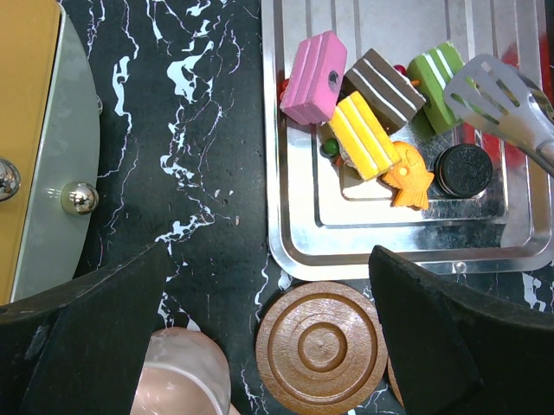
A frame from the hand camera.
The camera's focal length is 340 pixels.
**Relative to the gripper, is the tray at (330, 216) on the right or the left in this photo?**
right

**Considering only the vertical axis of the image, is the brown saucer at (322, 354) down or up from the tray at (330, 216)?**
down

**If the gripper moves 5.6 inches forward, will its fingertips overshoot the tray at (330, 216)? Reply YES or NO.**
YES

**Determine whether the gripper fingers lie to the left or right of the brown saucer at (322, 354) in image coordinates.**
left

